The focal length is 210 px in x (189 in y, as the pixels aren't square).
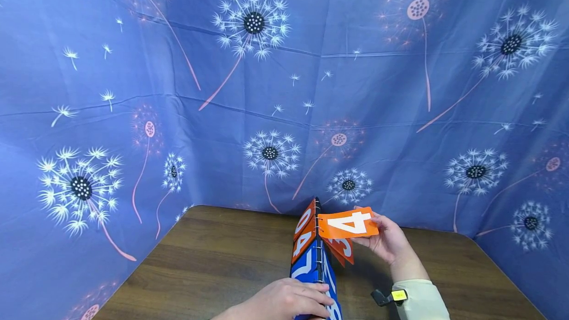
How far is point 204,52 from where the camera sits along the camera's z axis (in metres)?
0.547

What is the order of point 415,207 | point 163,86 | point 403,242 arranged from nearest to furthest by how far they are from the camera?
point 403,242
point 163,86
point 415,207

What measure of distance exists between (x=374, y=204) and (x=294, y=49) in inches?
23.11

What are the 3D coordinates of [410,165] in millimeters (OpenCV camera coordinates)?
(389, 19, 666)

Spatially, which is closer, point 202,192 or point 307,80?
point 307,80

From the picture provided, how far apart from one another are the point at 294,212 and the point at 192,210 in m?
0.400

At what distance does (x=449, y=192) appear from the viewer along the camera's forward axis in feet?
2.335

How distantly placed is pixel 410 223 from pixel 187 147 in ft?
2.730

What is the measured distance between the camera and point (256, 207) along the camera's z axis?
796 millimetres

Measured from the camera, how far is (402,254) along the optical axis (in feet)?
1.499

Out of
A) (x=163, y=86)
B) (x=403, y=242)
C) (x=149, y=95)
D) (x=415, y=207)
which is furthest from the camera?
(x=415, y=207)

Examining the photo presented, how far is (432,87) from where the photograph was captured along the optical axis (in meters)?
0.559

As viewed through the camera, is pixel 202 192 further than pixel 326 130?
Yes

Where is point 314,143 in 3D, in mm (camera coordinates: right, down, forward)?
(87, -54, 627)

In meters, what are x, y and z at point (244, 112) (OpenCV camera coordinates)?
(-0.115, -0.154, 0.617)

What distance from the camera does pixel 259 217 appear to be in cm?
81.1

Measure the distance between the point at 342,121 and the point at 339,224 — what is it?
304 mm

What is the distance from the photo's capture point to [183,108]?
2.062 ft

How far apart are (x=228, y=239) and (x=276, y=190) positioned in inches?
9.03

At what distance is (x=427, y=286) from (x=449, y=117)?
1.583 feet

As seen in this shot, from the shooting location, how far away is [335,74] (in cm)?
54.0

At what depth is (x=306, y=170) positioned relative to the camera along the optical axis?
676 millimetres
